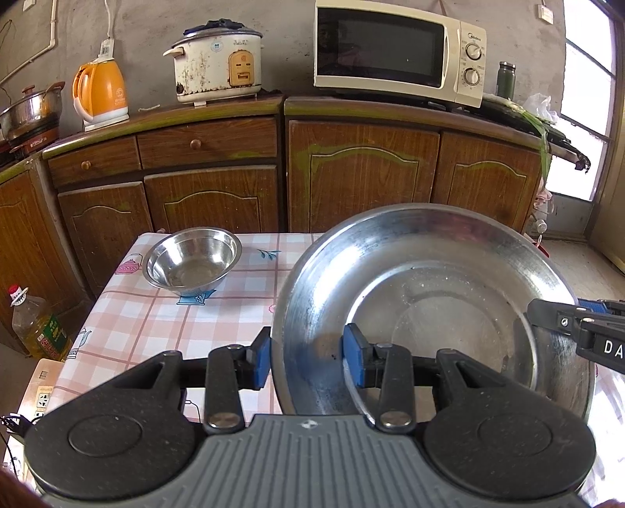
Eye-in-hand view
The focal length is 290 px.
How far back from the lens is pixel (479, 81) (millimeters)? 572 mm
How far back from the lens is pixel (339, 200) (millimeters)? 720 mm
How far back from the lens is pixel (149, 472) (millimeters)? 40 mm
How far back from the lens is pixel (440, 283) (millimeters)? 194 mm
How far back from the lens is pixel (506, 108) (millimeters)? 623 mm
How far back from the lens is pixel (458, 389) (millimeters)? 69 mm
